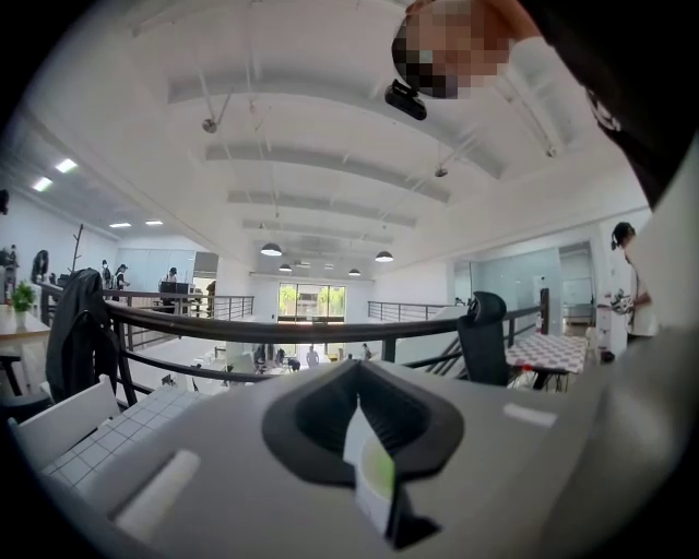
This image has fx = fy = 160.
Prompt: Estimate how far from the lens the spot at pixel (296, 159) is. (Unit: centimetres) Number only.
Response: 257.3

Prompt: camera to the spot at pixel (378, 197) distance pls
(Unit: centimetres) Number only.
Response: 380.7

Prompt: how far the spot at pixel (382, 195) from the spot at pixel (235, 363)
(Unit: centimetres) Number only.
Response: 661.6

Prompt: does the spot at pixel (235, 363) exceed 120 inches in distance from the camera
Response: yes

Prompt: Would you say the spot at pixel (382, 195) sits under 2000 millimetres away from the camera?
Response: no

